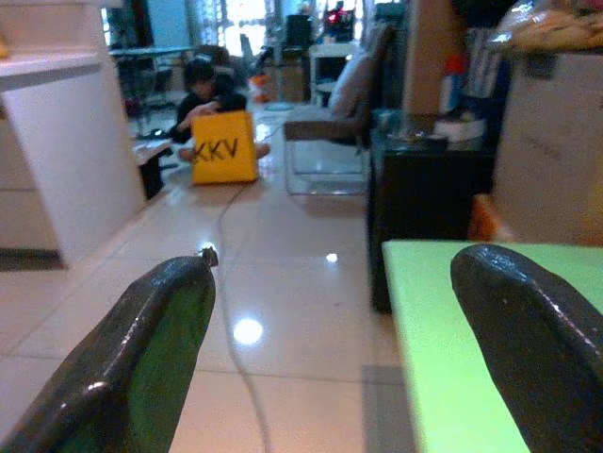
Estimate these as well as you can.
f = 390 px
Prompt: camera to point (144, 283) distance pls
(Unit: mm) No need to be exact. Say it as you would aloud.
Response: Seventy-eight millimetres.

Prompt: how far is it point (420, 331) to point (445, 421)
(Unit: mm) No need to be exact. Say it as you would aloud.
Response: One hundred five millimetres.

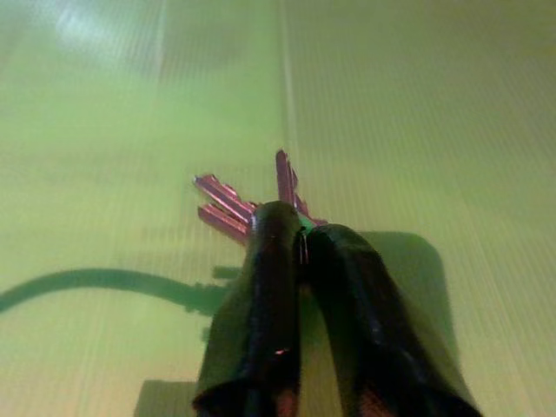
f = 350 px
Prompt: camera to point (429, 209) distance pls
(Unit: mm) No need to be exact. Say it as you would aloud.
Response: One hundred thirty-five millimetres.

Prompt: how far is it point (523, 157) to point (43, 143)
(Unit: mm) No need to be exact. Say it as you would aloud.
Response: Two hundred two millimetres.

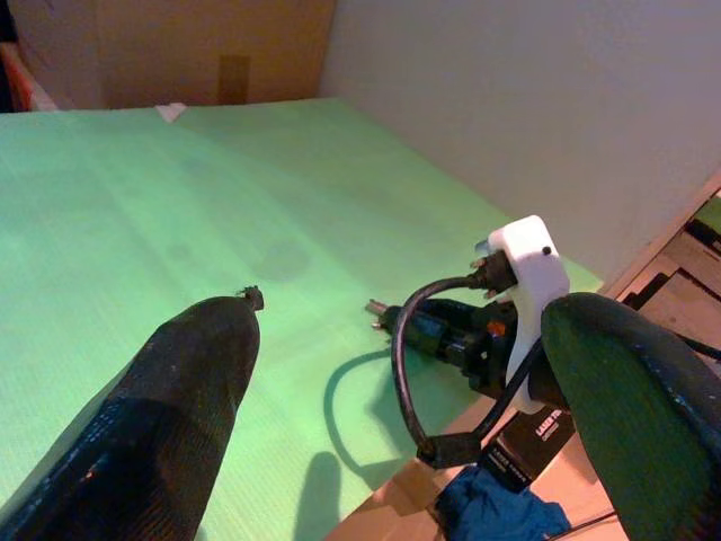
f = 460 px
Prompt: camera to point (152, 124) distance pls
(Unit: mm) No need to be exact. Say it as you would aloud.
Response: Four hundred eighty-three millimetres.

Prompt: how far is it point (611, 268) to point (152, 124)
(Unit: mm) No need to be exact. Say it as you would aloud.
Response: Five hundred thirty-five millimetres.

